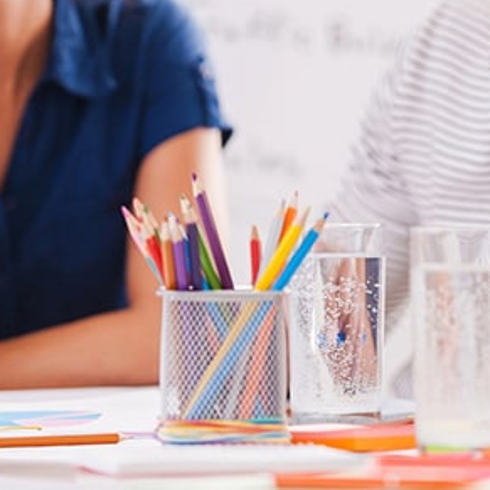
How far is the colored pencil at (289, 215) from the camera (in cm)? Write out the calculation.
Edges: (298, 192), (278, 245)
Real span across the view: about 3.9 cm
Span in the image = sqrt((298 - 278)^2 + (245 - 192)^2) = 57 px
Focal length: about 3260 px
Depth = focal length * real span / span in the image = 3260 * 3.9 / 57 = 223.1 cm
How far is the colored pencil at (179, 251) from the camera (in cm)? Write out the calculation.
Edges: (173, 214), (185, 291)
Real span across the view: about 5.3 cm
Span in the image = sqrt((185 - 173)^2 + (291 - 214)^2) = 78 px
Depth = focal length * real span / span in the image = 3260 * 5.3 / 78 = 221.5 cm
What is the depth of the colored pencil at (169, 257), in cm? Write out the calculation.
Edges: (164, 218), (170, 289)
Real span across the view: about 4.8 cm
Span in the image = sqrt((170 - 164)^2 + (289 - 218)^2) = 71 px
Depth = focal length * real span / span in the image = 3260 * 4.8 / 71 = 220.4 cm
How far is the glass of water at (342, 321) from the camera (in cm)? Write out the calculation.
Edges: (336, 223), (336, 420)
Real span across the view: about 14.4 cm
Span in the image = 420 - 223 = 197 px
Depth = focal length * real span / span in the image = 3260 * 14.4 / 197 = 238.3 cm
